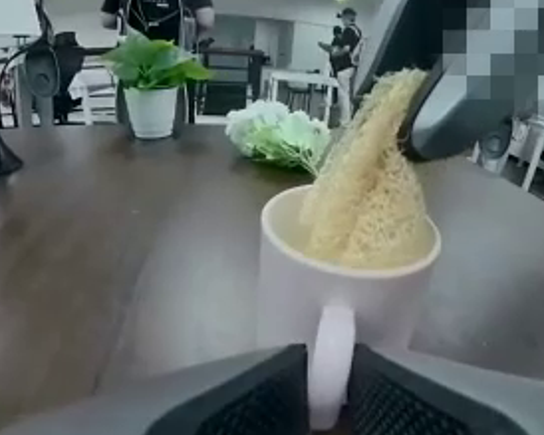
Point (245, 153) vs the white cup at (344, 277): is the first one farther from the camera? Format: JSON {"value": true}
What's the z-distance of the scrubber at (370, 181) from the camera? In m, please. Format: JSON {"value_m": 0.11}
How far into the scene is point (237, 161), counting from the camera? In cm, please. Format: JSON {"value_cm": 47}
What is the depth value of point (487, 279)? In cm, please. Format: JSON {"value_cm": 23}
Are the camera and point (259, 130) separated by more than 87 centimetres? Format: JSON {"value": false}
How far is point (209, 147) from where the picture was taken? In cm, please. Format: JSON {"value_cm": 53}
